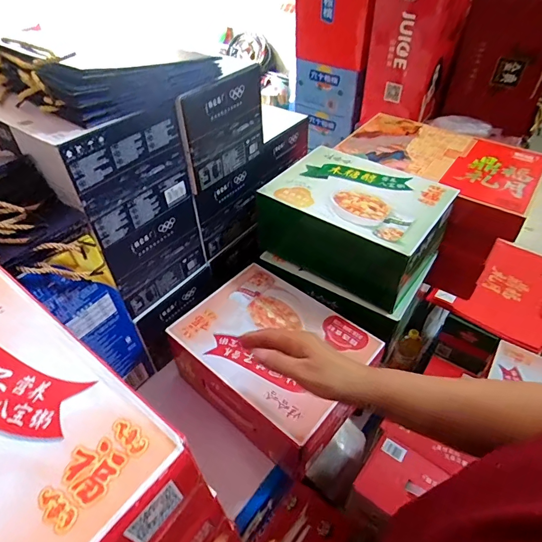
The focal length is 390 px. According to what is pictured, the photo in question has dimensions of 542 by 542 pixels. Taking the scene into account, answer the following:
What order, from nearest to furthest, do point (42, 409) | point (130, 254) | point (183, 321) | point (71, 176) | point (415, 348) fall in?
point (42, 409)
point (71, 176)
point (130, 254)
point (183, 321)
point (415, 348)

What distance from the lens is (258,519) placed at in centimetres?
58.2

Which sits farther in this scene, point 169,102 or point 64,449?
point 169,102

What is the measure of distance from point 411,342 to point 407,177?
835 mm

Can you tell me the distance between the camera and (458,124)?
3.196ft

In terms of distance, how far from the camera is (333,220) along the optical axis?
0.58 meters

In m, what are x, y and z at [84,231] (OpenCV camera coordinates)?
(-0.225, -0.048, 0.471)

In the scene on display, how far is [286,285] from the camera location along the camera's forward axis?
0.67 m

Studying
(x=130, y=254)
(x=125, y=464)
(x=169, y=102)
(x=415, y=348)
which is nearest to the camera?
(x=125, y=464)

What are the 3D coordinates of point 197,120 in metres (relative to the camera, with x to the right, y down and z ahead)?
(-0.099, -0.205, 0.530)

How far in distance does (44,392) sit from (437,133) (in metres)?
0.91

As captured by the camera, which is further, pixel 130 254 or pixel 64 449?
pixel 130 254

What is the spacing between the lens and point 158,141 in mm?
502

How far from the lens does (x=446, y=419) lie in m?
0.39

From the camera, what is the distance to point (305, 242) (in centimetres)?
65.9

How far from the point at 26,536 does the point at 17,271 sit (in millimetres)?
292

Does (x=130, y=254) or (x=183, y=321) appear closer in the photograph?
(x=130, y=254)

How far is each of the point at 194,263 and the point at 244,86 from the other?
0.942ft

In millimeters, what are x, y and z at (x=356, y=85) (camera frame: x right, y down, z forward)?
(235, -512, 1079)

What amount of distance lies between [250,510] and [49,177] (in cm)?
51.2

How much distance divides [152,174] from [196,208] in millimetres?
108

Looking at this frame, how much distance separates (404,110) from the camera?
1.04 m

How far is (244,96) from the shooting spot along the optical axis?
0.58 m
